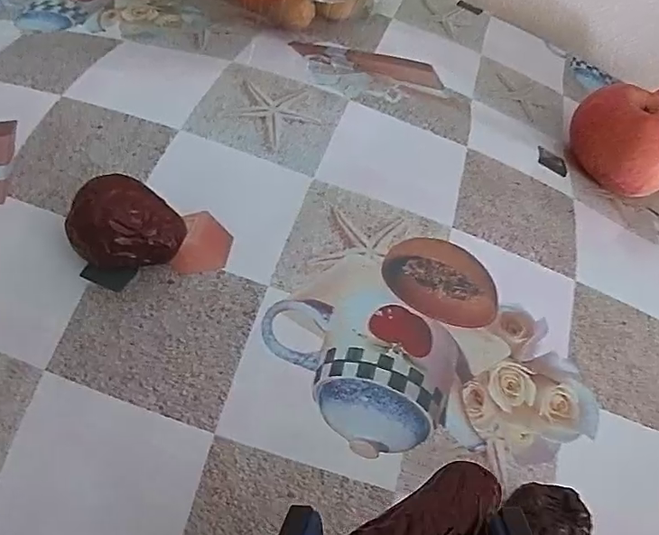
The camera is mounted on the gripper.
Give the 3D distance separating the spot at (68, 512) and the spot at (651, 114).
Around 343mm.
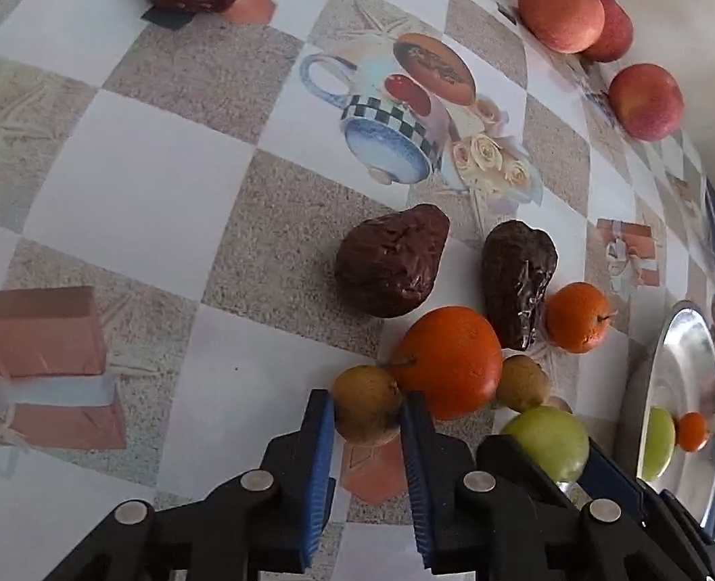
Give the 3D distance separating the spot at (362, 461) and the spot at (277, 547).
Around 80mm.
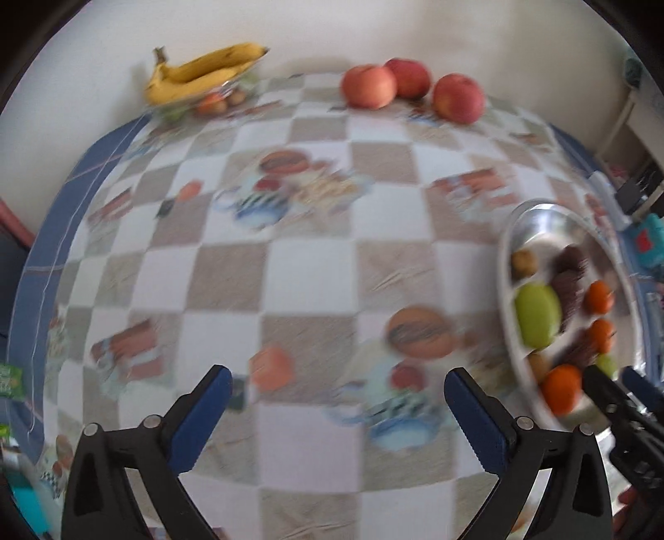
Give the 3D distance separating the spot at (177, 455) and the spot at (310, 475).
Around 106mm.
